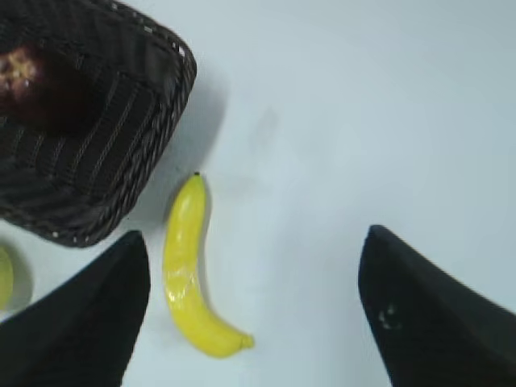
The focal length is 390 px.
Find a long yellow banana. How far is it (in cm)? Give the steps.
Pixel: (187, 270)
Endpoints: (173, 203), (221, 357)
Size in the image = sqrt((221 - 173)**2 + (357 - 203)**2) = 161 px
True size ~ 15.6 cm
Depth = focal length * true size / size in the image = 390 * 15.6 / 161 = 37.8 cm
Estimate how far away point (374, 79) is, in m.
0.42
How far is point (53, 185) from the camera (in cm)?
39.7
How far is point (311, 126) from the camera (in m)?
0.41
